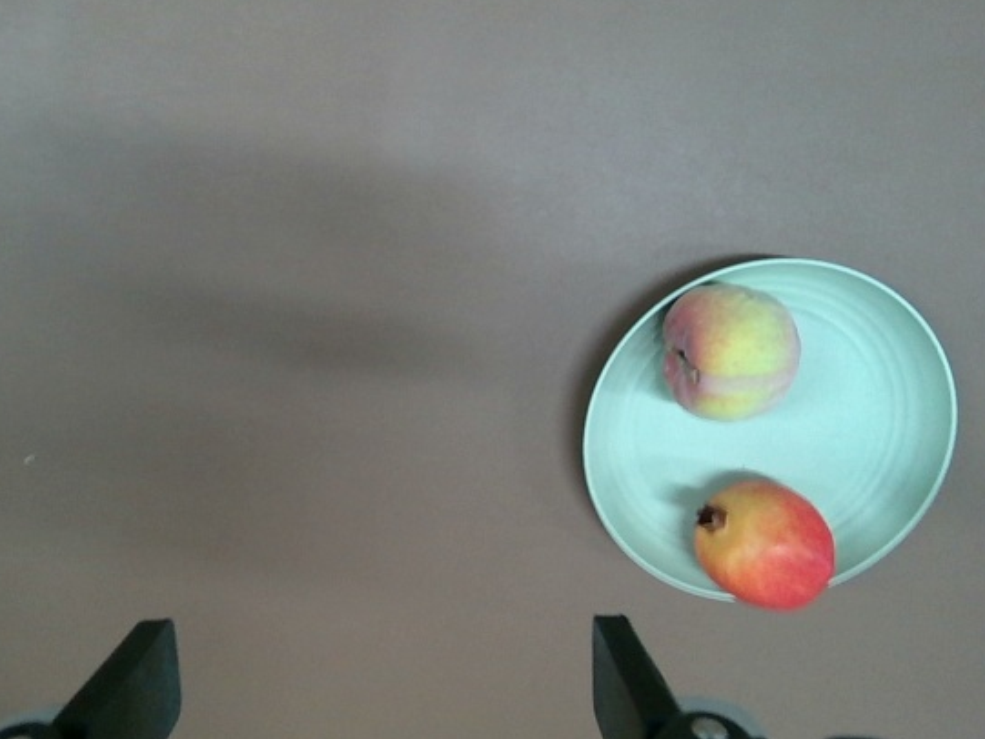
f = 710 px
What lateral offset separates the plate at <873, 388> from the gripper's fingertips? Measure in cm. Roughly is fine. 29 centimeters right.
How far ahead along the tool axis is the plate at <873, 388> from the TCP? Measure in cm. Roughly is fine. 28 centimeters.
From the camera's perspective on the wrist, up or down to point at the plate at <873, 388>? Up.
